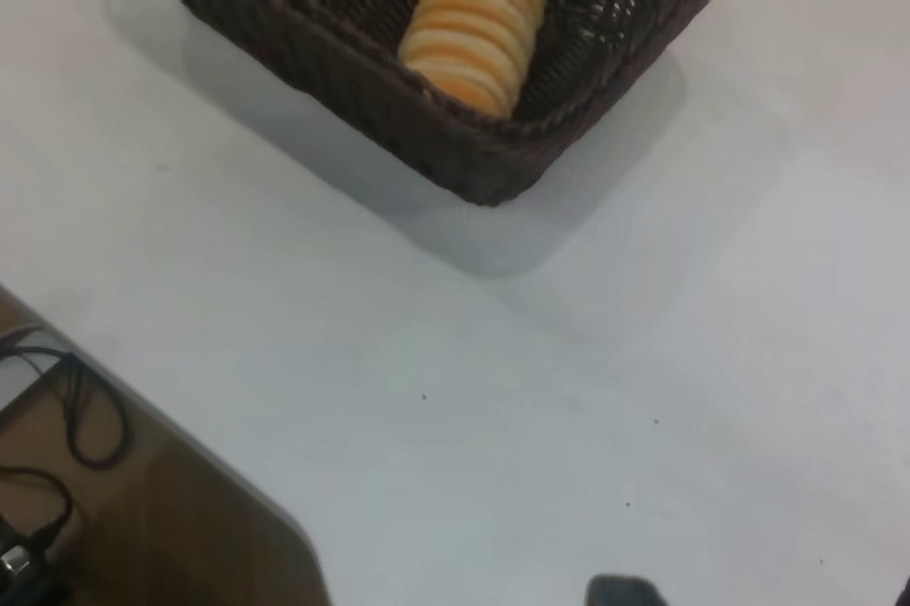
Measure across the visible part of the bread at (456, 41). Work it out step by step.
Actual size ≈ 6.4 cm
Opposite edges: (408, 28), (530, 63)
Apparent size = sqrt((530 - 408)^2 + (63 - 28)^2) = 127 px
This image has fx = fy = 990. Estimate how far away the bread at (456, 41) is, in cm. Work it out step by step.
Depth = focal length * actual size / apparent size = 990 * 6.4 / 127 = 49.9 cm
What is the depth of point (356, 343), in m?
0.473
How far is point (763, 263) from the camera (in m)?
0.507
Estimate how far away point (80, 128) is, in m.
0.520
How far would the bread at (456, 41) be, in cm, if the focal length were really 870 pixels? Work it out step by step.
Depth = focal length * actual size / apparent size = 870 * 6.4 / 127 = 43.8 cm
